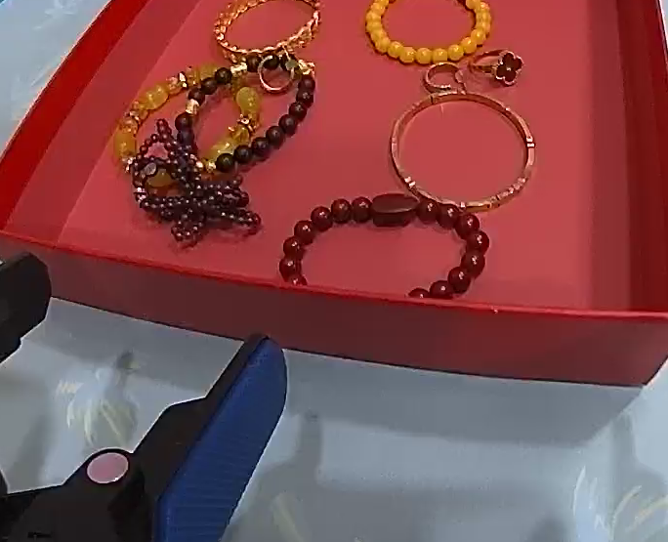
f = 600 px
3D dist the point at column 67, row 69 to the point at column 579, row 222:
0.220 m
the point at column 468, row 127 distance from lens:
0.233 m
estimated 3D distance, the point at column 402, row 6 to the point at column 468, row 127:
0.091 m
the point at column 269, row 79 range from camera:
0.270 m
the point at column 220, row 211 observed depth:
0.227 m
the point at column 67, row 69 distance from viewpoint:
0.237 m
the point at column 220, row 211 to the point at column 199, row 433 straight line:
0.142 m
